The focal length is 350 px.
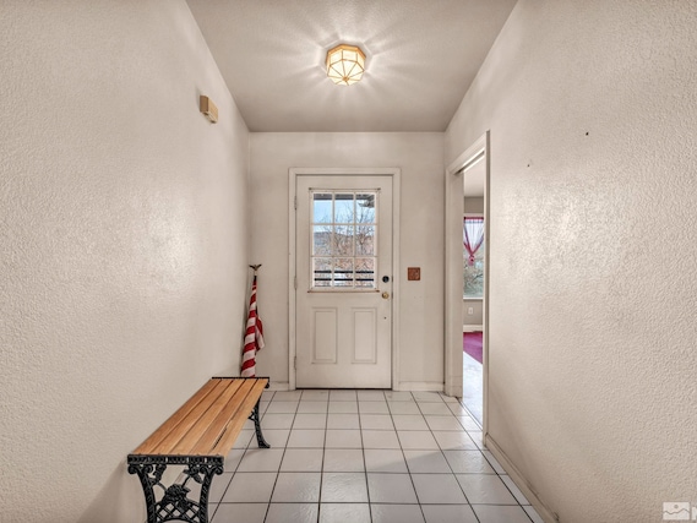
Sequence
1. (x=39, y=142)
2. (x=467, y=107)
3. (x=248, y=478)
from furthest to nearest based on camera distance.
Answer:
1. (x=467, y=107)
2. (x=248, y=478)
3. (x=39, y=142)

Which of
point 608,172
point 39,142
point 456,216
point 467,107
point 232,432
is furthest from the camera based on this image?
point 456,216

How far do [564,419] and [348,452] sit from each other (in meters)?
1.33

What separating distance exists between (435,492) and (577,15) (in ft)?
7.67

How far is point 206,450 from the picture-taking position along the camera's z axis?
1.41m

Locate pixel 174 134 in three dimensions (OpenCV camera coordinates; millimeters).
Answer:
(-901, -660, 1786)

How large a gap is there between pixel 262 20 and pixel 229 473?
2.65 meters

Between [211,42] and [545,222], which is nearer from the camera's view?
[545,222]

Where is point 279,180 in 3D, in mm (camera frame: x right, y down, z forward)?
(-692, -817, 3494)

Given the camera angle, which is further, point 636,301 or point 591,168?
point 591,168

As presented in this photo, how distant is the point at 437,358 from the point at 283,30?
3.03 meters

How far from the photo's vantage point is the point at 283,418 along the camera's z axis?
2.79 metres

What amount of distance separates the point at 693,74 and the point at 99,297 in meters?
1.91

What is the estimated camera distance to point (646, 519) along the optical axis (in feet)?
3.51

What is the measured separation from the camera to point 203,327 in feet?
7.36

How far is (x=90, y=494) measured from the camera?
1.15 m

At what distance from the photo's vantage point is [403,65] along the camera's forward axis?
2415 mm

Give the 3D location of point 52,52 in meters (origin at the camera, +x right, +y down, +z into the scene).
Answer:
(-0.86, -0.61, 1.00)

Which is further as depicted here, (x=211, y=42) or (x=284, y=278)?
(x=284, y=278)

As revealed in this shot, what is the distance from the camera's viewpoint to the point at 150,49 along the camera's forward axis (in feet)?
5.03

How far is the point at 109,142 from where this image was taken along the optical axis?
126 centimetres

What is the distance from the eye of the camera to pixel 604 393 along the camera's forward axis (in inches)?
49.0

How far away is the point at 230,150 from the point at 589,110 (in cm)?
244
